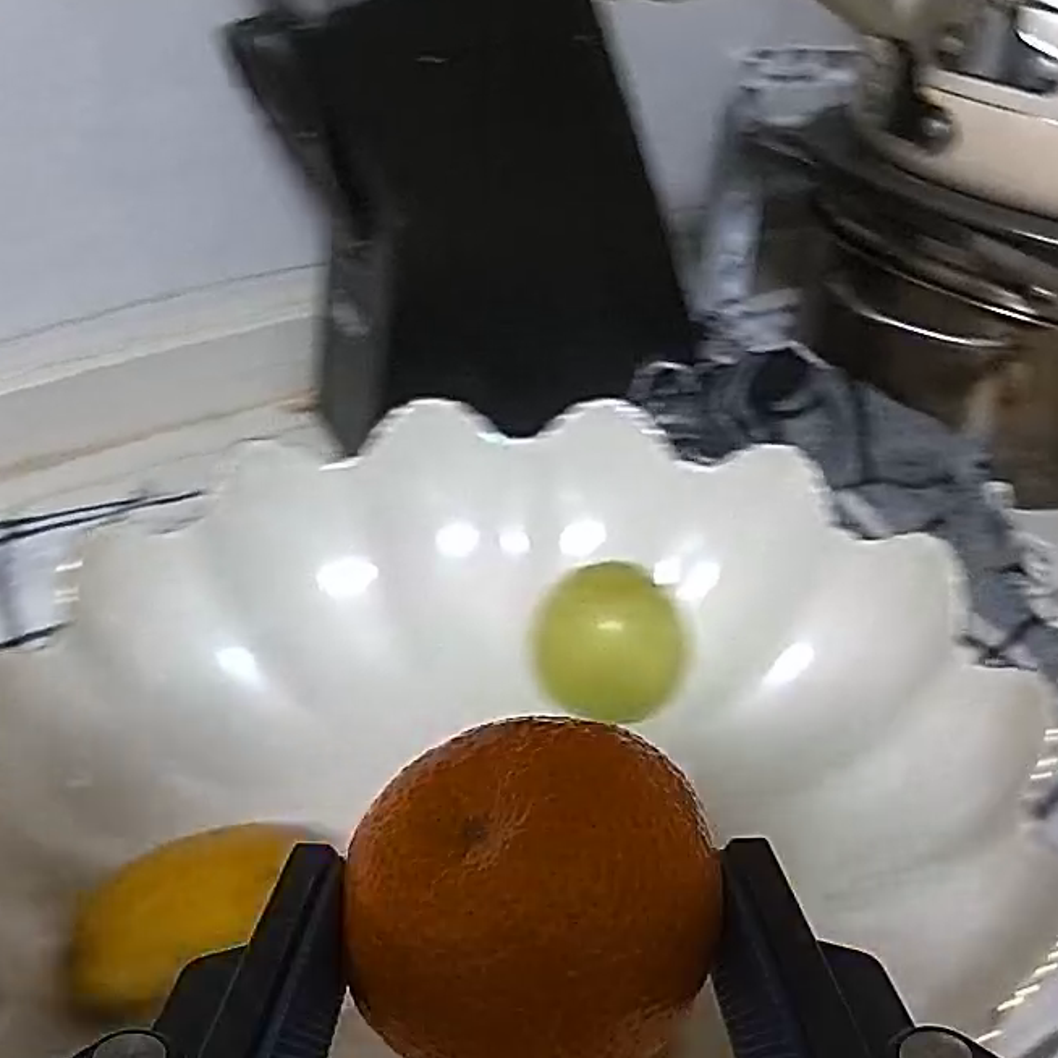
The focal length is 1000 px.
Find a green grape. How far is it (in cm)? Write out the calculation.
Location: (607, 634)
Endpoints: (551, 588), (663, 700)
Apparent size = √((663 − 551)² + (700 − 588)²) = 158 px
Real size ≈ 4.8 cm
Distance = focal length × real size / apparent size = 1000 × 4.8 / 158 = 30.4 cm
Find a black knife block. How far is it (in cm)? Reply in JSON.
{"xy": [453, 109], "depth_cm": 32.5}
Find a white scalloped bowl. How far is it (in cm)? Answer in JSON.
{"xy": [266, 655], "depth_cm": 32.2}
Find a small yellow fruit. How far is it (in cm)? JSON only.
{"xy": [193, 897], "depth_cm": 21.6}
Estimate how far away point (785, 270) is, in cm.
47.5
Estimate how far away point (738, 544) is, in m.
0.323
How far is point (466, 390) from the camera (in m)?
0.399
